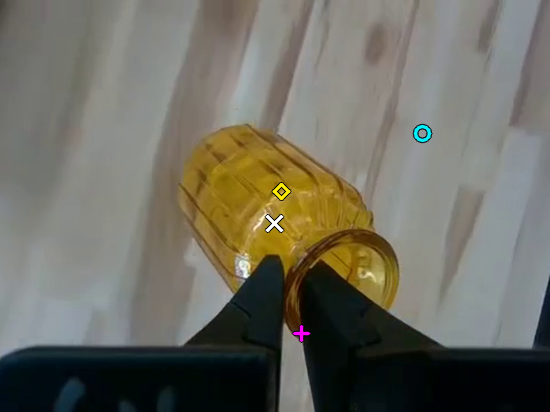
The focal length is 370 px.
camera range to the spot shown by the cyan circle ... 0.342 m.
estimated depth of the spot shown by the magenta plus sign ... 0.090 m.
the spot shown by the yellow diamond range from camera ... 0.111 m.
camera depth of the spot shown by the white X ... 0.108 m.
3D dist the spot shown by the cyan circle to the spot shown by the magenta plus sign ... 0.299 m.
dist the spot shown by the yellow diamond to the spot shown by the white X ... 0.010 m.
